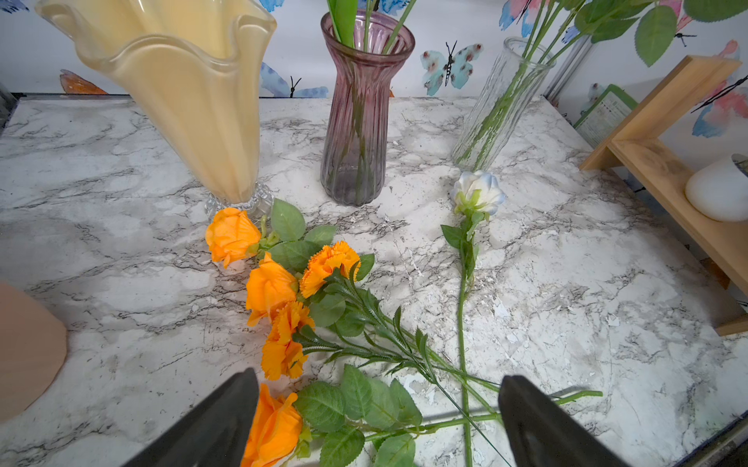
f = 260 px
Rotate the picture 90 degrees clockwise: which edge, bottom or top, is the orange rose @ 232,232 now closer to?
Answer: Top
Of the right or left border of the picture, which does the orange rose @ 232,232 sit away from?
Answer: Right
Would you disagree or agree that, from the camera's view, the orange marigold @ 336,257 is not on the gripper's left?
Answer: Disagree
